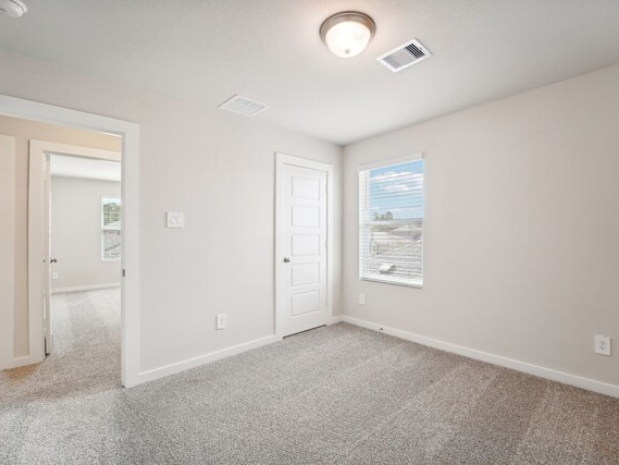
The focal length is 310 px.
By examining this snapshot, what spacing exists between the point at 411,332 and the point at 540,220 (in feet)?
5.55

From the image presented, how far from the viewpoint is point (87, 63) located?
7.28 ft

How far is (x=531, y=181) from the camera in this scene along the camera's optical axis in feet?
8.39

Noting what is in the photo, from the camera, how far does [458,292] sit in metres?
3.03

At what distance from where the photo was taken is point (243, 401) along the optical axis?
88.0 inches

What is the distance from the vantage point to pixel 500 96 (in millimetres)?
2647

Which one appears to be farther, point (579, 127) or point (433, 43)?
point (579, 127)

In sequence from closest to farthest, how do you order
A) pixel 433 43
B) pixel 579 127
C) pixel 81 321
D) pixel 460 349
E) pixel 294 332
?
pixel 433 43
pixel 579 127
pixel 460 349
pixel 294 332
pixel 81 321

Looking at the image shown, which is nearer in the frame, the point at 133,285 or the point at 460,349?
the point at 133,285

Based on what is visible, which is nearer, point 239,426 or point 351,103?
point 239,426

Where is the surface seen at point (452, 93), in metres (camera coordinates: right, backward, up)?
(1.21, -2.59, 1.18)

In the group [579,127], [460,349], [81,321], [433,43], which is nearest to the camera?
[433,43]

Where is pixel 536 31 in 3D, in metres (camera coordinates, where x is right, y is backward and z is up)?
(1.34, -1.78, 1.18)

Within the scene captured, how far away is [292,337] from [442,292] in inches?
68.3

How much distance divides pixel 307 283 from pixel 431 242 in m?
1.53

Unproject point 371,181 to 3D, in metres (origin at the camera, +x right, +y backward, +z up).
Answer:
(0.78, -3.87, 0.64)

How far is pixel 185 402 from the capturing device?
224 centimetres

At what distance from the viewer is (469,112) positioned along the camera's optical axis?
9.57 ft

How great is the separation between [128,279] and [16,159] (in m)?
1.68

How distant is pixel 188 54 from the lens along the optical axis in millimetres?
2106

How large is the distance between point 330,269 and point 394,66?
8.29ft

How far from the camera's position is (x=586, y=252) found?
7.51ft

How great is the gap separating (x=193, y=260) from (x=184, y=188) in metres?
0.65
